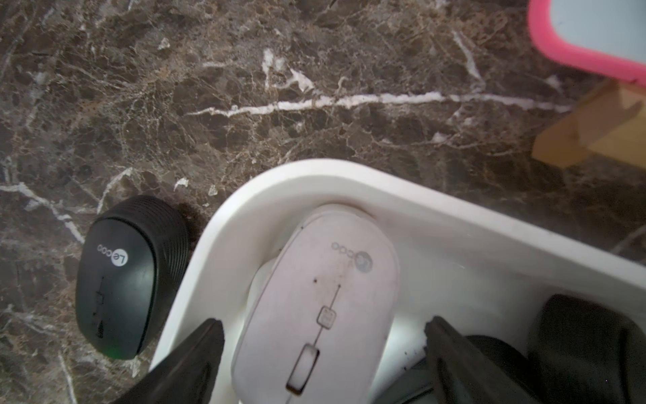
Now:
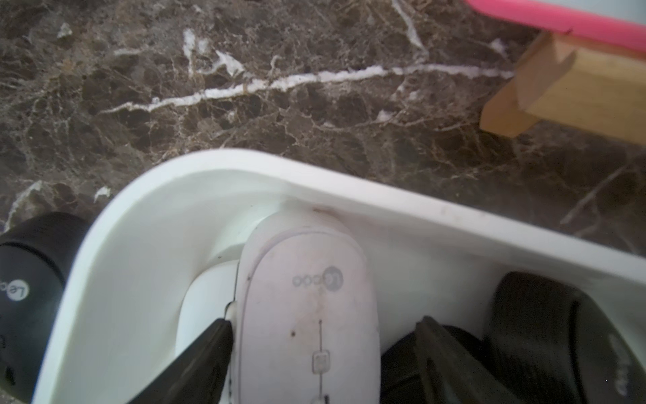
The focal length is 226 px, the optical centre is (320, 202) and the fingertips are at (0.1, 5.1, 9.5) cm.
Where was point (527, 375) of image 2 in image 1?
[575, 392]
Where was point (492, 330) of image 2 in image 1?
[538, 347]
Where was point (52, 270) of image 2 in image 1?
[146, 243]
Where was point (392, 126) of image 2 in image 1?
[446, 147]
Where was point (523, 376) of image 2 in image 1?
[570, 392]
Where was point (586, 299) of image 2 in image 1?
[635, 328]
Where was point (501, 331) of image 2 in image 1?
[548, 348]
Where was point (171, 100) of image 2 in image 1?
[248, 108]
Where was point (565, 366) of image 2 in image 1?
[615, 387]
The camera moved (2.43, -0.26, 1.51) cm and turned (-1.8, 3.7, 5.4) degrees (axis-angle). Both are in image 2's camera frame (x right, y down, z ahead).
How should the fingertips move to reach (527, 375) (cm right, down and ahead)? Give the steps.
In image 1: (575, 392)
Lens distortion: small, but non-square pixels can throw off triangulation
Depth ~ 8.2 cm
Right of the camera ~ 7.5 cm
Down from the camera ~ 5.8 cm
Offset = (right, down, depth) - fingertips = (7.5, 5.8, 8.2) - (0.1, 5.1, 9.5) = (7.4, 0.7, -1.3) cm
Would the fingertips close on that exact spot? no
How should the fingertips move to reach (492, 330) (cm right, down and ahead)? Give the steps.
In image 1: (538, 347)
Lens distortion: small
With the camera's turn undone = (538, 347) rotated by (1.8, -3.7, -5.4) degrees = (519, 310)
Disparity in x = 519 - 492 = 27 px
Pixels from centre = 519 - 320 = 199 px
Depth = (focal length * move right - pixels from centre * move ahead) / disparity = (226 * 2.43 - 199 * 1.51) / 27 = (549.18 - 300.49) / 27 = 248.69 / 27 = 9.2 cm
Right of the camera ~ 7.0 cm
Down from the camera ~ 4.9 cm
Offset = (right, down, depth) - fingertips = (7.0, 4.9, 9.2) - (0.1, 5.1, 9.5) = (6.9, -0.2, -0.3) cm
Would the fingertips close on that exact spot? no
